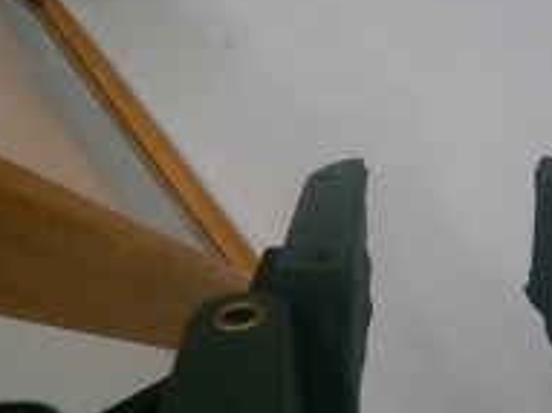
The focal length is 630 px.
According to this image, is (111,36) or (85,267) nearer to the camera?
(85,267)

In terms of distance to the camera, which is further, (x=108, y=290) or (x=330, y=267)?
(x=108, y=290)

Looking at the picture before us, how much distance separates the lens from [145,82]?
25.3 centimetres

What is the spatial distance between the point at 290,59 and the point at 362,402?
0.14 metres

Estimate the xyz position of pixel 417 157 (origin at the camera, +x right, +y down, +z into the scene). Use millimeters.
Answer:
(53, -18, 229)

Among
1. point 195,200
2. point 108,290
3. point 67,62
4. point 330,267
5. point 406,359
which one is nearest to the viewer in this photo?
point 330,267

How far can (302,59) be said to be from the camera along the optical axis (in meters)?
0.26

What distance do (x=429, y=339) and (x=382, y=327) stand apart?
0.58 inches

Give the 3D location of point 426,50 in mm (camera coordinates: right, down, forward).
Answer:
(64, -67, 261)

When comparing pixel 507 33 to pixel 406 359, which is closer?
pixel 406 359

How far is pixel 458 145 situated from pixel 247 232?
8.6cm

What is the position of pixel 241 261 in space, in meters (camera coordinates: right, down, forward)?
(-0.010, 0.017, 0.205)

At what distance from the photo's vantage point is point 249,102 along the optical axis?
246 mm

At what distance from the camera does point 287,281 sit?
73 mm

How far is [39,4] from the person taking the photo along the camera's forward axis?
276 mm

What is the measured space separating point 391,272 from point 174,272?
114 mm

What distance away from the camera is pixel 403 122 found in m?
0.24

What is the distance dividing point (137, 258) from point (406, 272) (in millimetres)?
125

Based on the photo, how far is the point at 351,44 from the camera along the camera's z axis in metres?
0.26

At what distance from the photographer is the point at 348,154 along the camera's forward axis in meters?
0.23

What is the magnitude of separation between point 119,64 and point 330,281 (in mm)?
208

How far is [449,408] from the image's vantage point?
0.589 ft

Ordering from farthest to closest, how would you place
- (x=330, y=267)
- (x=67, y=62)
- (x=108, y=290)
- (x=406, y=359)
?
(x=67, y=62), (x=406, y=359), (x=108, y=290), (x=330, y=267)
